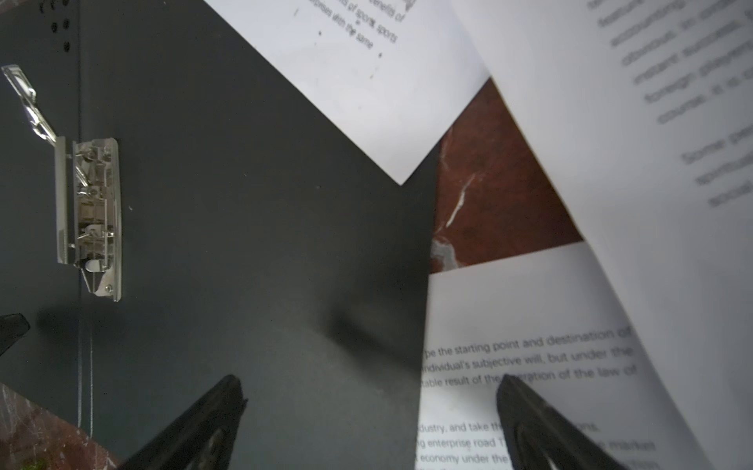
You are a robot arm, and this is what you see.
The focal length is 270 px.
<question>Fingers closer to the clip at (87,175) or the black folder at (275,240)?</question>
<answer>the black folder</answer>
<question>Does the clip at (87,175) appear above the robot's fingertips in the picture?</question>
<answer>yes</answer>
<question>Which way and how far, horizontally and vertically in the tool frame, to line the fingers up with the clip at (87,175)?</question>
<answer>left 0.190 m, up 0.041 m</answer>
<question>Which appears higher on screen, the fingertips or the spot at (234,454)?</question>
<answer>the fingertips</answer>
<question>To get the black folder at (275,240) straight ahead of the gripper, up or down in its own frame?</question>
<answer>up</answer>
